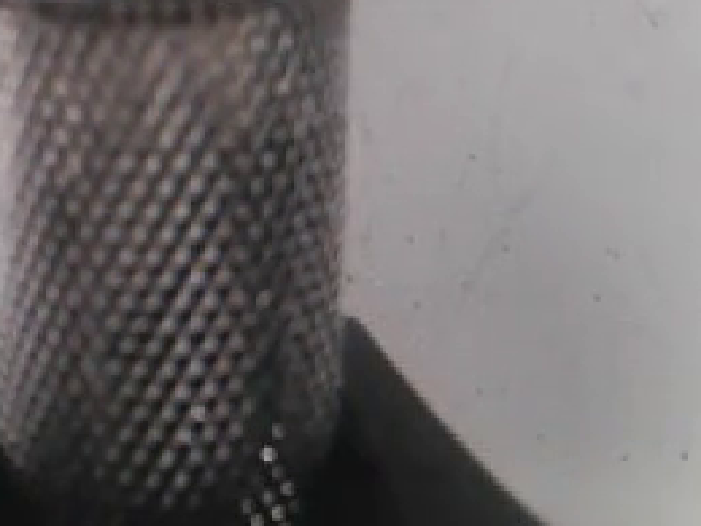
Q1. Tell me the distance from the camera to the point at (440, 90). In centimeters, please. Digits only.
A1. 17.6

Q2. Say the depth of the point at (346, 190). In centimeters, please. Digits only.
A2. 17.6

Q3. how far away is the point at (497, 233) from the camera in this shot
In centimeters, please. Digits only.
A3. 17.7

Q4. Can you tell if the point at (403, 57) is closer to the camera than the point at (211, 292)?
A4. No.

